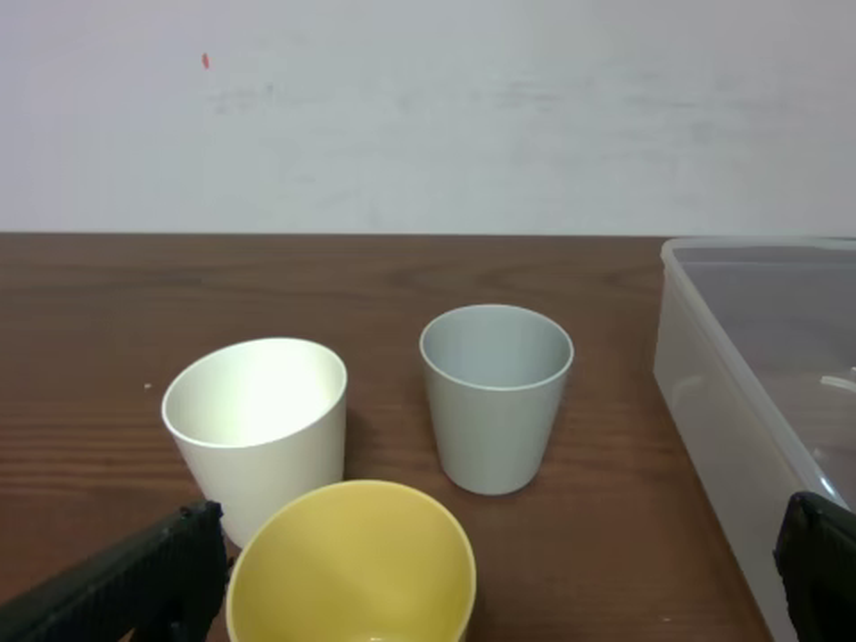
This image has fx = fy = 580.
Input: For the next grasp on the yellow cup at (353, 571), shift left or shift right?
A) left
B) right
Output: A) left
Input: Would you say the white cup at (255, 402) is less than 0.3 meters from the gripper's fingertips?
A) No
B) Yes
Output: B) Yes
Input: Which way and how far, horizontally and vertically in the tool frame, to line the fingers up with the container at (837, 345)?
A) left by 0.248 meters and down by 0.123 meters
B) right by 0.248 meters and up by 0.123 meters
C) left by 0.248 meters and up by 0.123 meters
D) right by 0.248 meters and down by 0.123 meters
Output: D) right by 0.248 meters and down by 0.123 meters
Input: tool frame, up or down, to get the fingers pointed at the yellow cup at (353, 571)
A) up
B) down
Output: B) down
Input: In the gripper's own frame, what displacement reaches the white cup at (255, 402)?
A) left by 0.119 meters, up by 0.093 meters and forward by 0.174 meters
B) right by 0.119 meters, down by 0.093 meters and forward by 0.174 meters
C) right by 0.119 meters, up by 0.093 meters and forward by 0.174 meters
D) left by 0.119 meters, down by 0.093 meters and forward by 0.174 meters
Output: D) left by 0.119 meters, down by 0.093 meters and forward by 0.174 meters
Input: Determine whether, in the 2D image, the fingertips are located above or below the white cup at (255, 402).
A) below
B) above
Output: A) below
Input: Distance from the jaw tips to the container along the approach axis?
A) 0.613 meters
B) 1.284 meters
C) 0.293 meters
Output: C) 0.293 meters
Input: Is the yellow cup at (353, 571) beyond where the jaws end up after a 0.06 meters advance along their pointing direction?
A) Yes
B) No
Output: A) Yes
